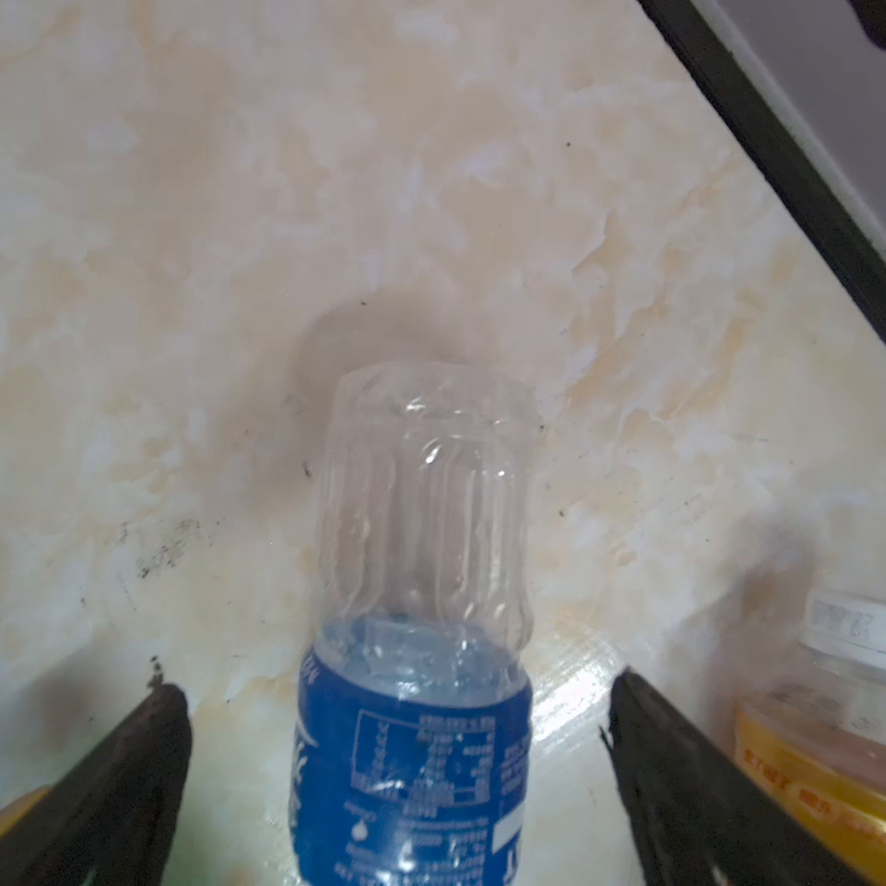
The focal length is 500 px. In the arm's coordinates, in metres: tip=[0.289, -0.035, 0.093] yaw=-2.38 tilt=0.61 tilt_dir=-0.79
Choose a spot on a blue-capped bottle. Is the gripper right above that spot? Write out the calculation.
Blue-capped bottle: at (415, 687)
Spot straight below the gripper: (393, 663)
Offset right in the picture ≈ 0.005 m
Offset up in the picture ≈ -0.005 m
Picture right, in the arm's axes = (cos(yaw), sin(yaw)) = (cos(-2.38), sin(-2.38)) = (-0.724, -0.690)
Picture up, in the arm's axes = (-sin(yaw), cos(yaw)) = (0.690, -0.724)
Move = offset right · picture right + offset up · picture up = 0.005 · (-0.724, -0.690) + (-0.005) · (0.690, -0.724) = (-0.007, 0.000) m
New position = tip + move = (0.289, -0.035) + (-0.007, 0.000) = (0.282, -0.035) m
Length of the move = √((-0.007)² + 0.000²) = 0.007 m
Lined up (within 0.02 m)? 0.007 < 0.02, so yes
